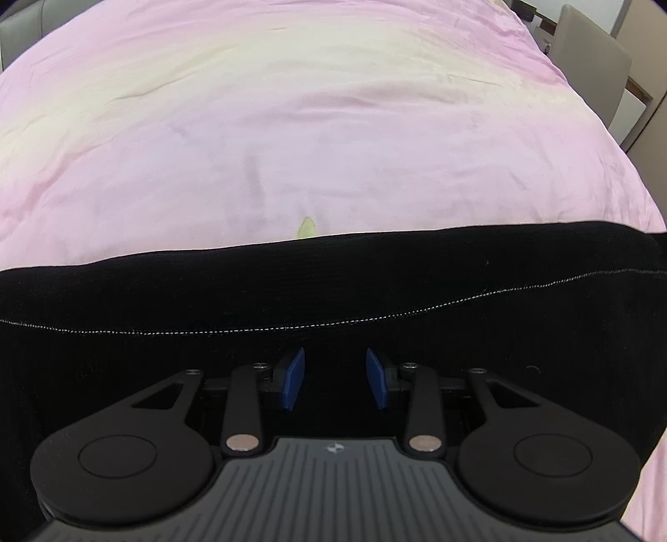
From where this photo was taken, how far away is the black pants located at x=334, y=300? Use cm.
Roughly 15.0 centimetres.
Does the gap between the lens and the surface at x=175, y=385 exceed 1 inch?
Yes.
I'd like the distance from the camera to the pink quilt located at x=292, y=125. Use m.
Roughly 0.233 metres.
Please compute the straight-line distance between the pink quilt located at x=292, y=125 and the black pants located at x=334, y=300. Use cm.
Roughly 16.3 centimetres.
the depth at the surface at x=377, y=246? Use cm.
Roughly 16.0 centimetres.
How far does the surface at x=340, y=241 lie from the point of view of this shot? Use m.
Roughly 0.159 metres.
